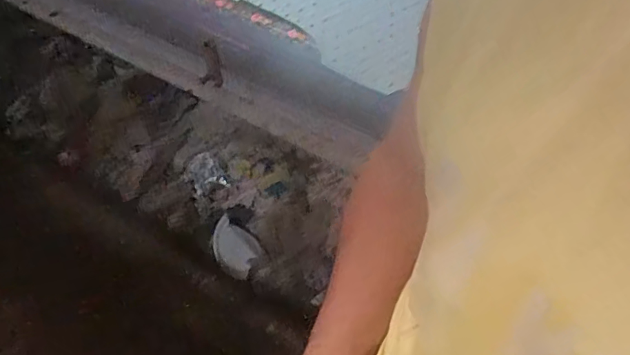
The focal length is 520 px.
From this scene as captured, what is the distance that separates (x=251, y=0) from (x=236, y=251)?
2.604ft

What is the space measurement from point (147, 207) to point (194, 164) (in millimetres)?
209

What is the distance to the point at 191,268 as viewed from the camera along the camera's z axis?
150.9 centimetres

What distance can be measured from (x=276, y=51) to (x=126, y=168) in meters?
1.135

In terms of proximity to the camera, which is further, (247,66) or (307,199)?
(307,199)

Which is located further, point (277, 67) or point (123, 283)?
point (123, 283)

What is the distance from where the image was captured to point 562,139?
0.233 m

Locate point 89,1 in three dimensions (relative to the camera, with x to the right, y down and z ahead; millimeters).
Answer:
(-396, -310, 915)

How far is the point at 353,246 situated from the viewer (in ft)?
1.573

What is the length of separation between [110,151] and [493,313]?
67.42 inches

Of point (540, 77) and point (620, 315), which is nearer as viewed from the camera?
point (620, 315)

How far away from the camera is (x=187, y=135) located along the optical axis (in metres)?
1.820

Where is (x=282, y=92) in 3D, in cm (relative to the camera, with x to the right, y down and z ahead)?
(-5.0, -12.9, 79.5)

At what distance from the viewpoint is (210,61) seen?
795 millimetres

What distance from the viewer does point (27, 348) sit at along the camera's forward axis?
1.333 m

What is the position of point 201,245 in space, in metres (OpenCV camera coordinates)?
(-0.339, 0.203, 1.552)

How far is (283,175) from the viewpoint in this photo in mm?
1706

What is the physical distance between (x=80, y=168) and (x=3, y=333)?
60.3cm

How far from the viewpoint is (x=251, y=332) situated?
1486 mm

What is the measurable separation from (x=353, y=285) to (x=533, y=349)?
0.232 metres

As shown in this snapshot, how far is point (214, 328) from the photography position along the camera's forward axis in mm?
1468

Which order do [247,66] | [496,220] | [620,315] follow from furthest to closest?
[247,66] → [496,220] → [620,315]

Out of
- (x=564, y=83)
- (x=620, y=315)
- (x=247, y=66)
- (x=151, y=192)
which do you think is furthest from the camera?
(x=151, y=192)
